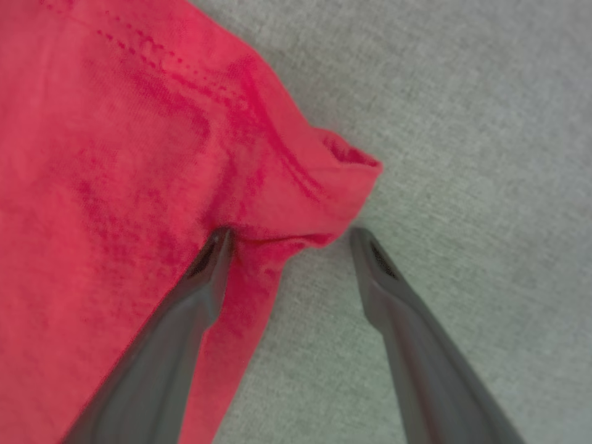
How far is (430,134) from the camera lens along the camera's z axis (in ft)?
0.275

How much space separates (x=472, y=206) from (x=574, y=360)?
8.2cm

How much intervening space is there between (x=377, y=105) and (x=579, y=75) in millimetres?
62

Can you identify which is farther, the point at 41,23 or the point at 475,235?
the point at 475,235

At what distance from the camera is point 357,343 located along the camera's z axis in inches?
3.82

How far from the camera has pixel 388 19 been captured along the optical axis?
0.240ft

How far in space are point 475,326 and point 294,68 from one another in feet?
0.320

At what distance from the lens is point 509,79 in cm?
8.2

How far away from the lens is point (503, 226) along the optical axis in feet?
0.307

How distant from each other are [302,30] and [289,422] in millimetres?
117

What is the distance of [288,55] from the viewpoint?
7.5cm

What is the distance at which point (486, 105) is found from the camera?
0.273 feet

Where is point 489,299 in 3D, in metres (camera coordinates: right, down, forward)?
(0.063, 0.025, 0.100)

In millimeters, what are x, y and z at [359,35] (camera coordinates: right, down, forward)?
(16, -47, 75)

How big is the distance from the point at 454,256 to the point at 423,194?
0.023m

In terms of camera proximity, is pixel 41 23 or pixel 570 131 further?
pixel 570 131

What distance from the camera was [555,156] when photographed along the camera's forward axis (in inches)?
3.54

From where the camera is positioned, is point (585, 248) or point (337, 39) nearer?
point (337, 39)

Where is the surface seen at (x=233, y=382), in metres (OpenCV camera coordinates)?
(-0.020, 0.051, 0.096)

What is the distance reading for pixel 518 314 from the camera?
0.334 feet

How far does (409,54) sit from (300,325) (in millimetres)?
82
